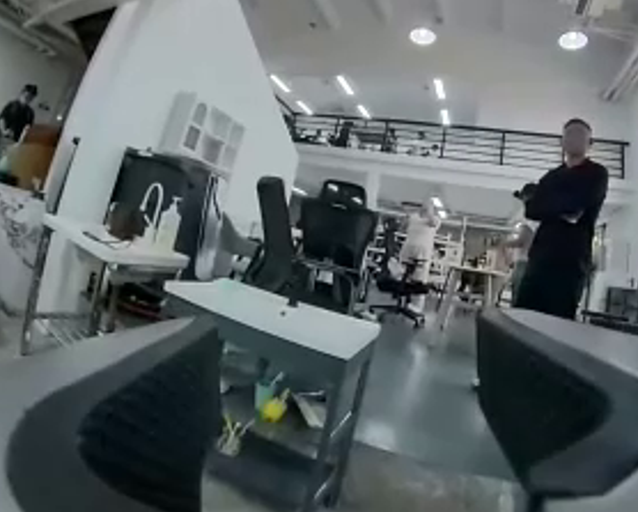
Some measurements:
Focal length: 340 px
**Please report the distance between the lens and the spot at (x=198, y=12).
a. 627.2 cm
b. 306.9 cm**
b. 306.9 cm

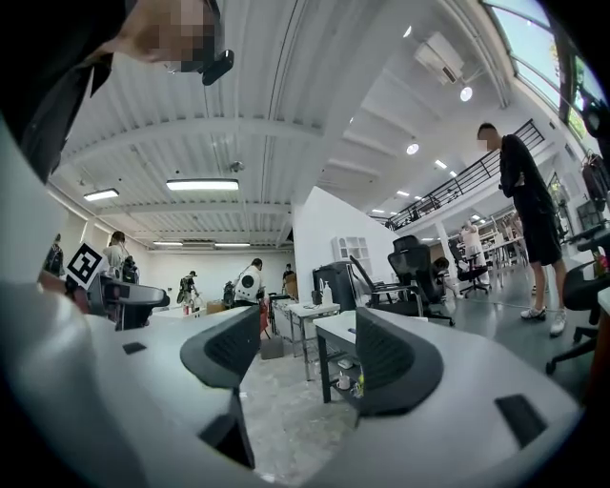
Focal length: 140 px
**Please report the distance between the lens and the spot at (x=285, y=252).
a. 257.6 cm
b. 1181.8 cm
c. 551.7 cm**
c. 551.7 cm

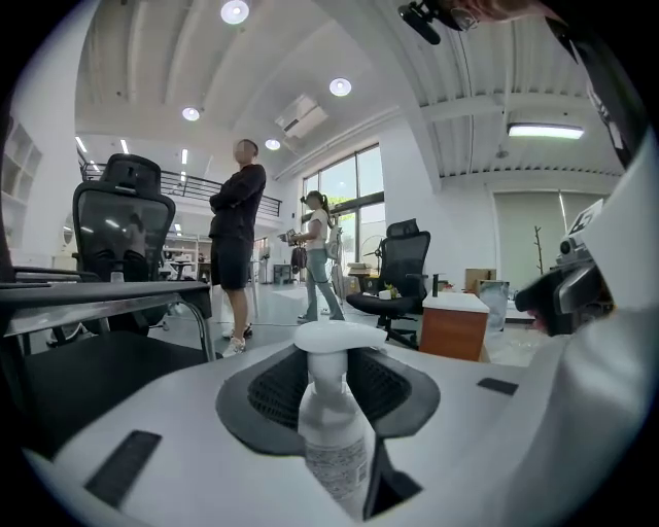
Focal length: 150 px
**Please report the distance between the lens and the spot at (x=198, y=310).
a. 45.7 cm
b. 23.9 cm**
b. 23.9 cm

